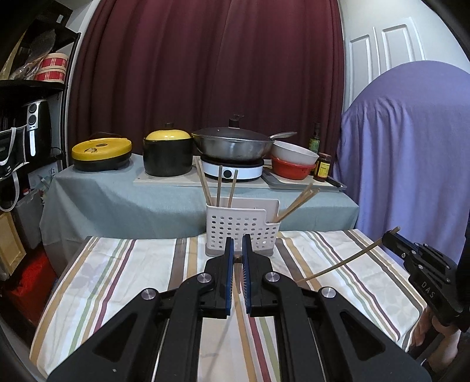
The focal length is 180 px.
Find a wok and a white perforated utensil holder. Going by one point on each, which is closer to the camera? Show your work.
Wok: at (222, 143), depth ≈ 57.0 cm
White perforated utensil holder: at (248, 215), depth ≈ 41.1 cm
Compare the depths: 41.1 < 57.0
Answer: white perforated utensil holder
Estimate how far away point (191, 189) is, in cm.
60.7
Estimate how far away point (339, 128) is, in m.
0.911
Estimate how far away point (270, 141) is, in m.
0.621
